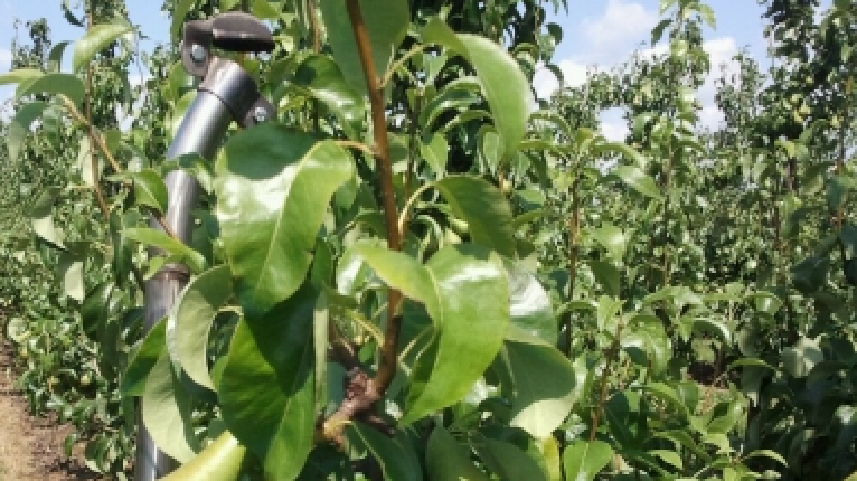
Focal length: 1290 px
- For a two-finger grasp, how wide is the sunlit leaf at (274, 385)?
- 48 millimetres
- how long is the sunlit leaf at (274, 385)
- 88 millimetres
